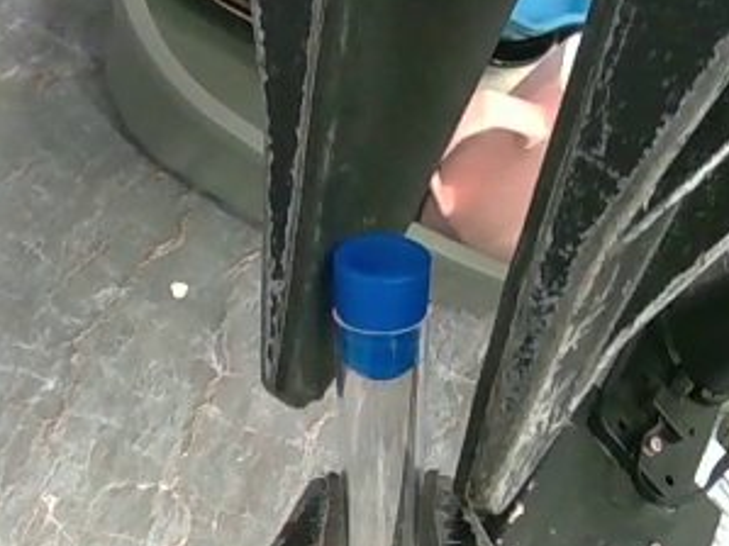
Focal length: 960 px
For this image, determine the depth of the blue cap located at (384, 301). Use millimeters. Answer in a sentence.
The blue cap located at (384, 301) has a depth from the camera of 120 mm.
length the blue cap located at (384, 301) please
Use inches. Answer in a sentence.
End to end, the blue cap located at (384, 301) spans about 0.7 in.
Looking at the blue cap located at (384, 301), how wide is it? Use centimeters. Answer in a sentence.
For the blue cap located at (384, 301), the width is 1.2 cm.
